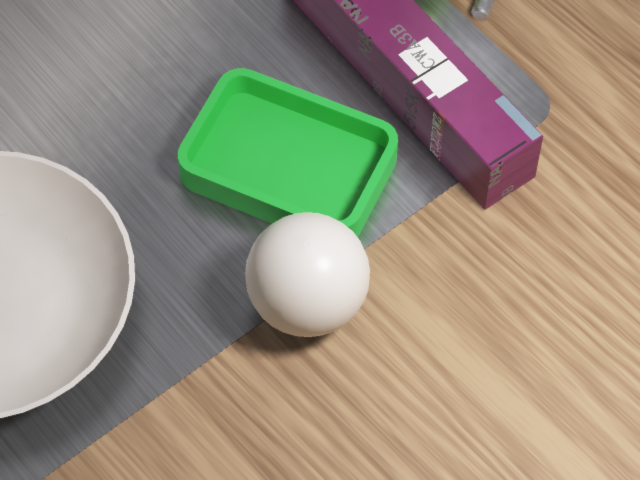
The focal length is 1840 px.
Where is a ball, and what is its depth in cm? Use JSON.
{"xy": [307, 274], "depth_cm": 94.9}
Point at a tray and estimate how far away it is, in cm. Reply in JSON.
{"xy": [286, 152], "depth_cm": 105.7}
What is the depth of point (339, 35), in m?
1.083
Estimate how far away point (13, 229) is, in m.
1.029
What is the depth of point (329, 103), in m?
1.053
